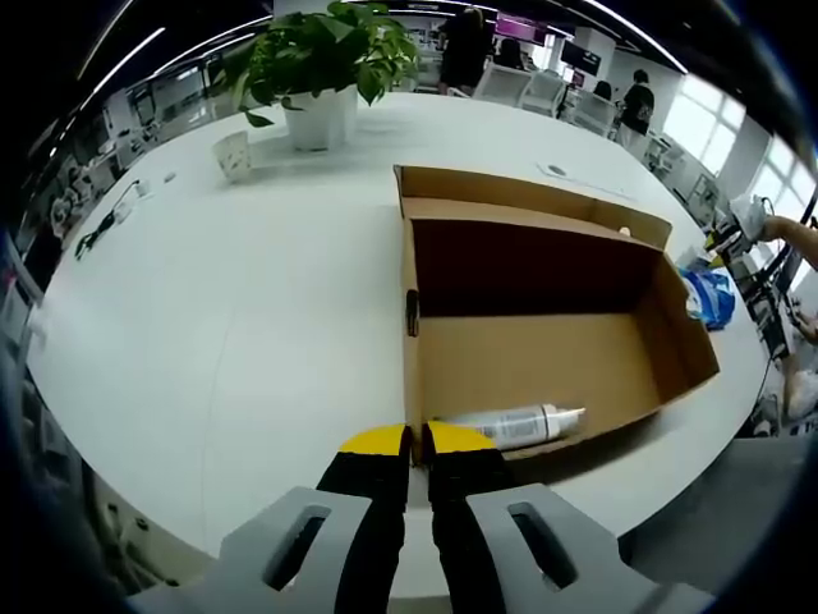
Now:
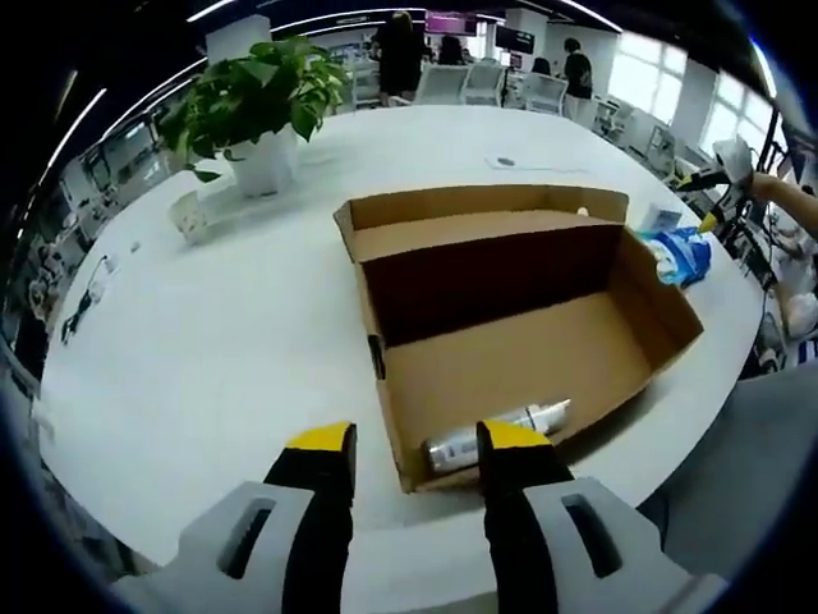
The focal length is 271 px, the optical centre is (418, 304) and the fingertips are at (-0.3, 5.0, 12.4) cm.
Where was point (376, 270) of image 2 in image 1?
[424, 232]
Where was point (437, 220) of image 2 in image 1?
[487, 205]
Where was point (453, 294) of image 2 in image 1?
[493, 276]
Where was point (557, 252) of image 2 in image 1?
[599, 261]
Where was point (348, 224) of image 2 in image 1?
[400, 186]
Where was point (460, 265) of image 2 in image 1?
[508, 248]
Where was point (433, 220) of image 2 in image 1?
[483, 205]
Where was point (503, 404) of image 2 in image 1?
[521, 397]
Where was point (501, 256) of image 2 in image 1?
[548, 249]
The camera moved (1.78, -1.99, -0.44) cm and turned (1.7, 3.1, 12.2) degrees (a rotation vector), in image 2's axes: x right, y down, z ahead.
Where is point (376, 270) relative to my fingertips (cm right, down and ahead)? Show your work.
Match in image 1: (424, 232)
Lens distortion: small
Without the rotation = (424, 232) rotated by (-1.7, -3.1, -12.2) degrees = (395, 242)
Disparity in y = 242 - 270 = -28 px
Pixels from centre = 242 - 304 = -62 px
Depth = (focal length * move down - pixels from centre * move ahead) / disparity = (271 * (-1.99) - (-62) * (-0.44)) / (-28) = (-539.29 - 27.28) / (-28) = -566.57 / (-28) = 20.2 cm
Right of the camera = (x - centre x) * depth / focal length = (376 - 418) * 20.2 / 271 = -3.1 cm
Down from the camera = (y - centre y) * depth / focal length = (270 - 304) * 20.2 / 271 = -2.5 cm
Offset = (right, down, depth) - fingertips = (-3.1, -2.5, 20.2) - (-0.3, 5.0, 12.4) = (-2.8, -7.5, 7.8) cm
Would closing now pinch that exact spot? no
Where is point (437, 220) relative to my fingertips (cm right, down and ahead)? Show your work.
Match in image 1: (487, 205)
Lens distortion: too large to triangulate
Estimated depth ~ 31.5 cm
Right of the camera ~ 2.3 cm
Down from the camera ~ -10.0 cm
Offset = (right, down, depth) - fingertips = (2.3, -10.0, 31.5) - (-0.3, 5.0, 12.4) = (2.6, -15.0, 19.1) cm
Would closing now pinch that exact spot? no
